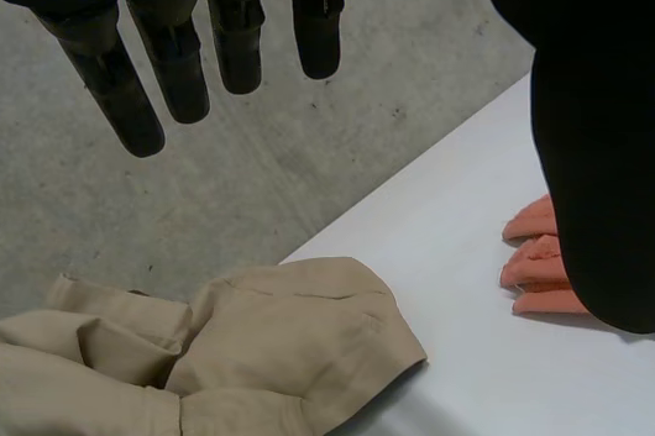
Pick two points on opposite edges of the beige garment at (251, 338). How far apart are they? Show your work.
Real size ≈ 30.4 cm
Edge pixels: (9, 432), (386, 286)
Apparent size = sqrt((386 - 9)^2 + (432 - 286)^2) = 404 px
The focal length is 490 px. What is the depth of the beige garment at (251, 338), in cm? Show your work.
Distance = focal length * real size / apparent size = 490 * 30.4 / 404 = 36.9 cm
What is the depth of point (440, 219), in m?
0.489
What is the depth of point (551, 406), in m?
0.232
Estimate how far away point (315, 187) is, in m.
0.698
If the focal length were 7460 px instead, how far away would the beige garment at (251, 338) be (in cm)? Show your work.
Distance = focal length * real size / apparent size = 7460 * 30.4 / 404 = 561.3 cm
